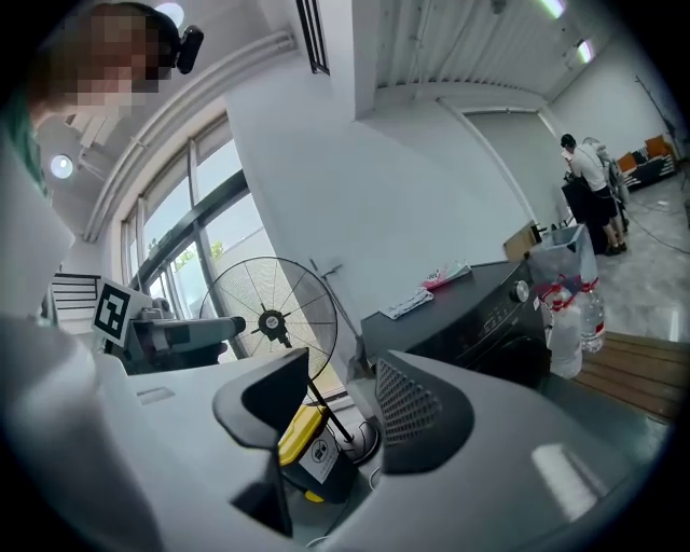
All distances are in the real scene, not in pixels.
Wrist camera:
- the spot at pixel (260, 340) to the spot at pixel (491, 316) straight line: 102.3 centimetres
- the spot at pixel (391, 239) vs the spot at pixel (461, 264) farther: The spot at pixel (391, 239)
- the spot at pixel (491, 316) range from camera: 34.1 centimetres
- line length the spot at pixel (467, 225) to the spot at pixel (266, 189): 165.2 centimetres
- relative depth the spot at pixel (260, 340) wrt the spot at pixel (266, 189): -38.8 centimetres
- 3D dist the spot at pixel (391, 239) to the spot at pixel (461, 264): 58.5 centimetres
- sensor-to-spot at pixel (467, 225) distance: 107.9 centimetres
